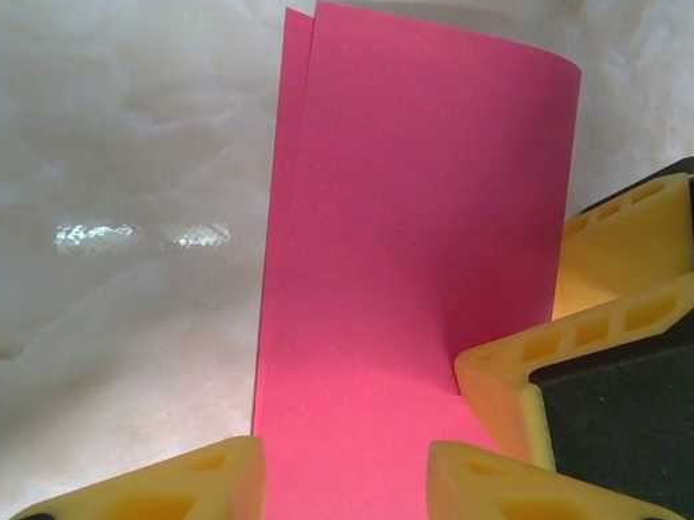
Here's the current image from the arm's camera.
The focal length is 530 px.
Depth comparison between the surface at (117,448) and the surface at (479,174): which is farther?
The surface at (479,174).

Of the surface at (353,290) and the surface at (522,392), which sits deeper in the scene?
The surface at (353,290).

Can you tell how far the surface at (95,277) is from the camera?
Approx. 4.2 inches.

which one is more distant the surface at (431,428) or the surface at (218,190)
The surface at (431,428).

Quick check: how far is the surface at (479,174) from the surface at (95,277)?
Approx. 4.1 inches.

